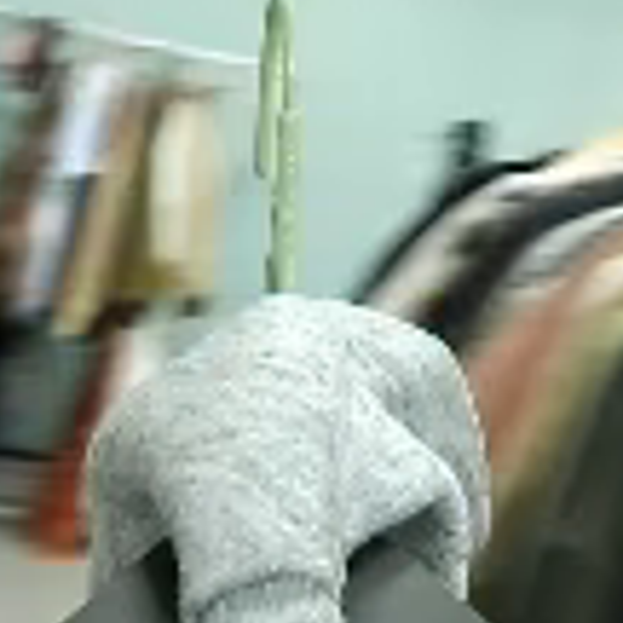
How far from the camera would you say the point at (x=533, y=95) is? (Unit: m) A rough figure will do.
3.6
Between the point at (x=620, y=83) and the point at (x=447, y=106), what's the distance? (Unit: m) A rough figure will do.
0.5
Please estimate how far the point at (x=152, y=135) lies from the point at (x=614, y=37). (Unit: m) A rough figure will do.
1.3
Can you tell if the point at (x=447, y=106) is more than 5.8 m away from the camera? Answer yes or no.
No
Please tell me the depth of the point at (x=2, y=366) as seen from the camera. (Unit: m) A rough figure will do.
3.3
How far is it from the point at (x=366, y=54) over to the point at (x=2, y=366)? (Unit: m) A rough figure will do.
1.2
